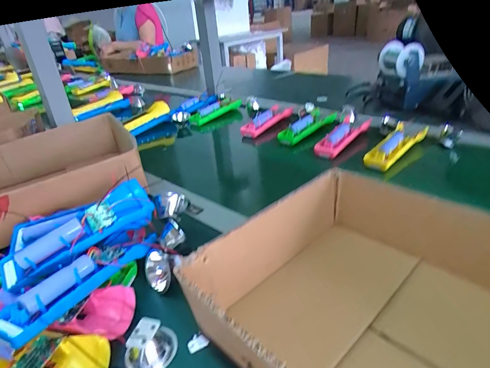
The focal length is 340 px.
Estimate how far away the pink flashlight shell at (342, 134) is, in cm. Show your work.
Edge pixels: (323, 157), (370, 118)
True size ≈ 11.2 cm
Apparent size = √((370 - 323)² + (157 - 118)²) = 61 px
Depth = focal length × true size / apparent size = 340 × 11.2 / 61 = 62.4 cm
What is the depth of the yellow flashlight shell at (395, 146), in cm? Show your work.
Edge pixels: (380, 171), (428, 126)
True size ≈ 11.1 cm
Apparent size = √((428 - 380)² + (171 - 126)²) = 66 px
Depth = focal length × true size / apparent size = 340 × 11.1 / 66 = 57.2 cm
